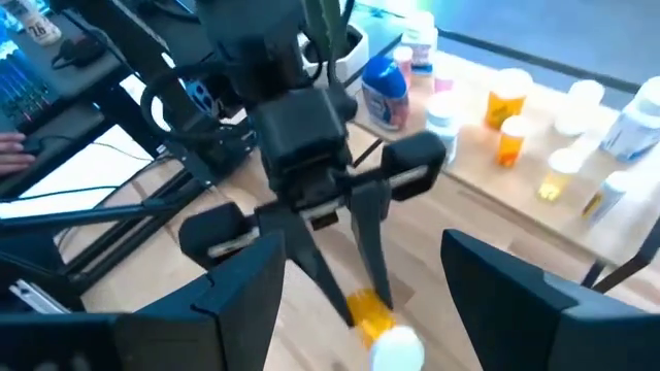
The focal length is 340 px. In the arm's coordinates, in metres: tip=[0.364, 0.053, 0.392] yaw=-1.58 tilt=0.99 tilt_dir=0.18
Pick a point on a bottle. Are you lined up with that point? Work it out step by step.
Bottle: pixel (371, 310)
Going straight down, the gripper lands: below the picture
Offset right in the picture ~ -0.015 m
Offset up in the picture ~ 0.003 m
Picture right, in the arm's axes = (cos(yaw), sin(yaw)) = (cos(-1.58), sin(-1.58)) = (-0.009, -1.000)
Picture up, in the arm's axes = (-sin(yaw), cos(yaw)) = (1.000, -0.009)
Move = offset right * picture right + offset up * picture up = -0.015 * (-0.009, -1.000) + 0.003 * (1.000, -0.009) = (0.003, 0.015) m
Target = tip + move = (0.364, 0.053) + (0.003, 0.015) = (0.367, 0.068) m
Distance to move = sqrt(0.003**2 + 0.015**2) = 0.015 m
Lined up (within 0.02 m)? 0.015 < 0.02, so yes
